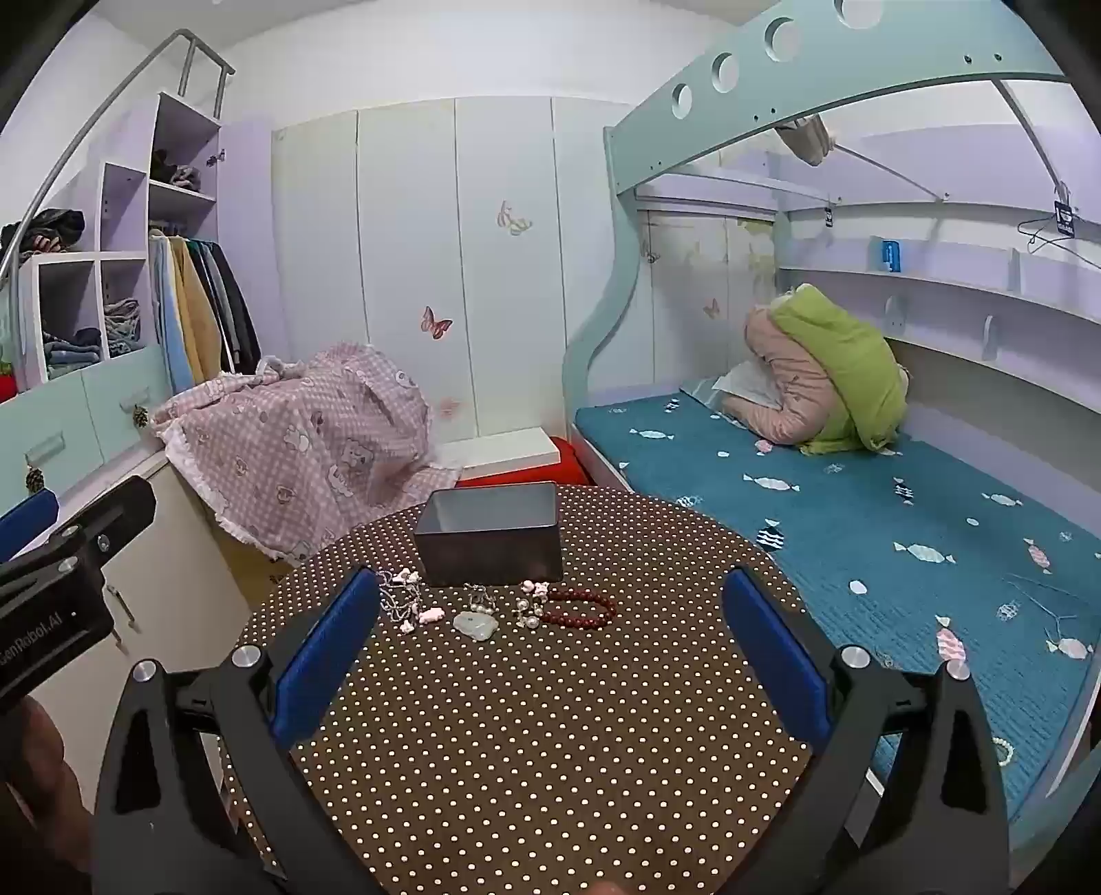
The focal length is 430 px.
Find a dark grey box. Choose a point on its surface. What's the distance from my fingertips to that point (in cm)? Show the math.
Where the fingertips would meet: pixel (553, 566), depth ≈ 12.9 cm
Dark grey box: pixel (475, 535), depth ≈ 39.0 cm
Ahead = object depth - fingertip depth = 39.0 - 12.9 = 26.1 cm
Right of the fingertips ≈ -7.1 cm
Down from the fingertips ≈ 4.5 cm
Distance = √(ahead² + right² + down²) = √(26.1² + (-7.1)² + 4.5²) = 27.4 cm
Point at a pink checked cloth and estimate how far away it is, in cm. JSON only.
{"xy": [296, 455], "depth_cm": 86.8}
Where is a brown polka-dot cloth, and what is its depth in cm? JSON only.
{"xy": [548, 759], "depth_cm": 22.8}
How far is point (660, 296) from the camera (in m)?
1.72
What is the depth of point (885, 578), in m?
0.64
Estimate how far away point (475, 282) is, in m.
1.55
